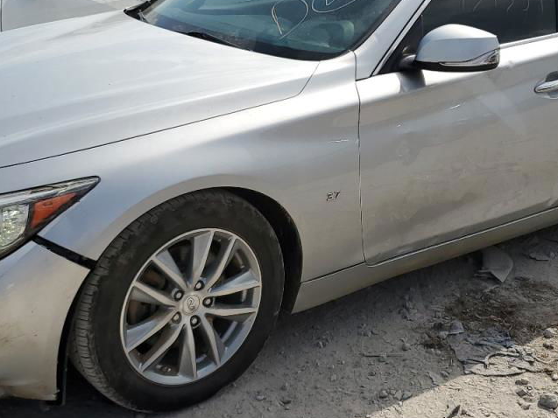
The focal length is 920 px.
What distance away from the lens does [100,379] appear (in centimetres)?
301

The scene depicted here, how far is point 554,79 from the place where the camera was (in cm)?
386

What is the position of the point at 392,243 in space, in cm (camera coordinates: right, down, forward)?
(44, 13, 357)

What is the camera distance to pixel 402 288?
4204 mm

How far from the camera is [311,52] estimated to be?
11.3 ft

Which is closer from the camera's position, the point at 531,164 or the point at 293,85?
the point at 293,85

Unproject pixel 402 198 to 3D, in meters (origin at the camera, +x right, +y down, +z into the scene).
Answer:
(0.47, -0.04, 3.50)

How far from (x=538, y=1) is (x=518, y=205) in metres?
0.90

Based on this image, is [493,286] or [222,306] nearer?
[222,306]

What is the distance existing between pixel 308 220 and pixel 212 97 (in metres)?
0.55

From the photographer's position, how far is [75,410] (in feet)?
10.9

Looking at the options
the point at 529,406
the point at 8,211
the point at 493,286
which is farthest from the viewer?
the point at 493,286

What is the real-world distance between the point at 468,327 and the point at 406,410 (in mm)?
693

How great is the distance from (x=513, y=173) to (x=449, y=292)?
0.67 meters

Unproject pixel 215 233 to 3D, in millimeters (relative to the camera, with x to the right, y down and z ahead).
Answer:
(-209, 82, 3083)

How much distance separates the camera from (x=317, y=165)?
10.6 feet

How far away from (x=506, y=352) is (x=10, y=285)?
6.47 ft

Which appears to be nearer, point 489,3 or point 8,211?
point 8,211

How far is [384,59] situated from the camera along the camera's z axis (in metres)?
3.42

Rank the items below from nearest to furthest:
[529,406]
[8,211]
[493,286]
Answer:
1. [8,211]
2. [529,406]
3. [493,286]

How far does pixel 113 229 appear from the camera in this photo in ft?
9.31

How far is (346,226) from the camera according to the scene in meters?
3.38

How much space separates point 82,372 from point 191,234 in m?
0.55
